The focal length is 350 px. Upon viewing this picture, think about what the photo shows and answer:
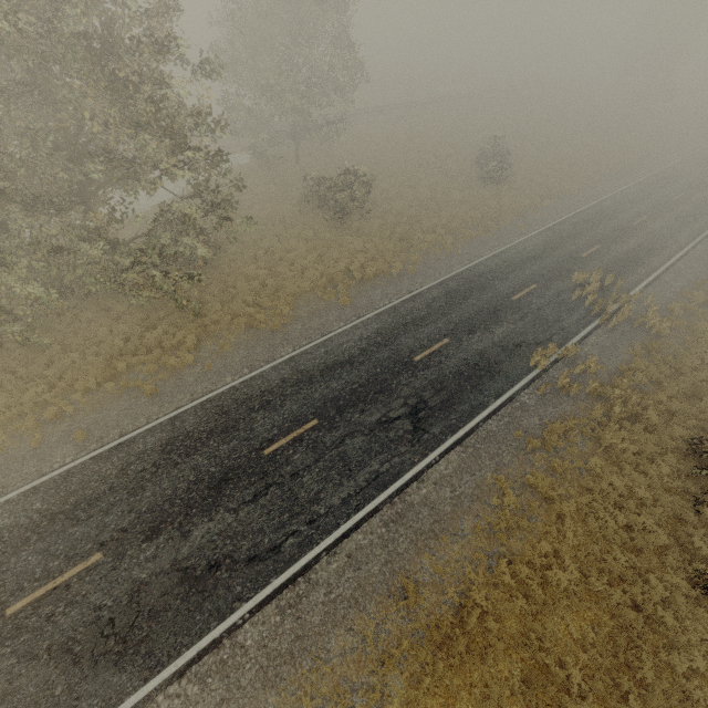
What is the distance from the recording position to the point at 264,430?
42.7 feet

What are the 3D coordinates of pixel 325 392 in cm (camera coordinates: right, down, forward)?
(-114, 154, 1431)

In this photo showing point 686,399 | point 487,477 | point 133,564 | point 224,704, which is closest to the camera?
point 224,704

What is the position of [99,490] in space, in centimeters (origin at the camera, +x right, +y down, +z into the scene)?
(-819, 439, 1138)

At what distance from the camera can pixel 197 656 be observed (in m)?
8.77

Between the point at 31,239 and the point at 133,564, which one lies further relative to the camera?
the point at 31,239

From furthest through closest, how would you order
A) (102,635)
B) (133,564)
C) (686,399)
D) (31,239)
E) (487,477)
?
(686,399)
(31,239)
(487,477)
(133,564)
(102,635)

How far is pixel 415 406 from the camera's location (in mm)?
13984

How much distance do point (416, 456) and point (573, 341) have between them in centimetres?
1033

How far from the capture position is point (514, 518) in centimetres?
1141

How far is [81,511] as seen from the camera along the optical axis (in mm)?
10898

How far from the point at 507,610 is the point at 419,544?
2783 millimetres

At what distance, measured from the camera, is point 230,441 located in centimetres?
1266

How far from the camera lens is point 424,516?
11.4 meters

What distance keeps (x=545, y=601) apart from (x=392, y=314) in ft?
40.8

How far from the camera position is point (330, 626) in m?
9.35

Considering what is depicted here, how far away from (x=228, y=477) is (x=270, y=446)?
5.47 feet

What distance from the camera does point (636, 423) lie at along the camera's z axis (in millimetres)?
14227

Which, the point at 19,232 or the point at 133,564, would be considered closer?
the point at 133,564

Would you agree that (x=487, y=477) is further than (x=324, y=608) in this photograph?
Yes
